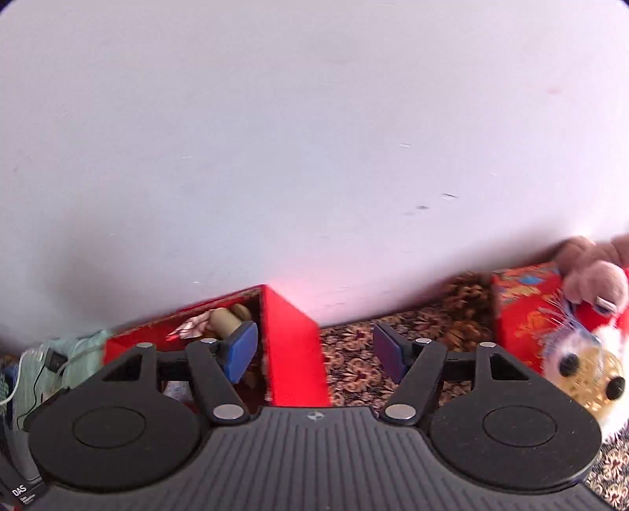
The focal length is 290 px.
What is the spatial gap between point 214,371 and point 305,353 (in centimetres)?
21.6

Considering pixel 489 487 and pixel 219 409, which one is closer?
pixel 489 487

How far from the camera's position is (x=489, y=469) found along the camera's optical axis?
3.7 centimetres

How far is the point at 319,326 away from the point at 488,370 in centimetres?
26.9

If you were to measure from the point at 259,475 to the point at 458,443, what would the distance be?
0.124 feet

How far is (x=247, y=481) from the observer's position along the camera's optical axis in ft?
0.127

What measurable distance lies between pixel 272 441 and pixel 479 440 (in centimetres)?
4.1

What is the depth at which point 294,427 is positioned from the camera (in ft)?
0.176

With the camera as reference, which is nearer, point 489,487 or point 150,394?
point 489,487

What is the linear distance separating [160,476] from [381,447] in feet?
0.135

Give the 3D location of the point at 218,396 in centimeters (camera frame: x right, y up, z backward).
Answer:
(-2.5, -3.1, -6.3)

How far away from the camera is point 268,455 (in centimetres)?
4.5

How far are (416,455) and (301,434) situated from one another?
2.3cm

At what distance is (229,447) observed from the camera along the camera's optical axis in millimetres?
46

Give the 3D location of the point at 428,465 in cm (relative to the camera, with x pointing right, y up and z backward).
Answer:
(1.9, -3.6, -4.1)

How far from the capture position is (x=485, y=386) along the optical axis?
0.204 feet

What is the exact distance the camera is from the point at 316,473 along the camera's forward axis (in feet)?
0.136

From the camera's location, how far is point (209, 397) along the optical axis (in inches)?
2.46

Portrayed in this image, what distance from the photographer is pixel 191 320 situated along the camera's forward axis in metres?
0.260

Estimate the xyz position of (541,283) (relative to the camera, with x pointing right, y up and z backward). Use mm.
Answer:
(217, -15, -228)
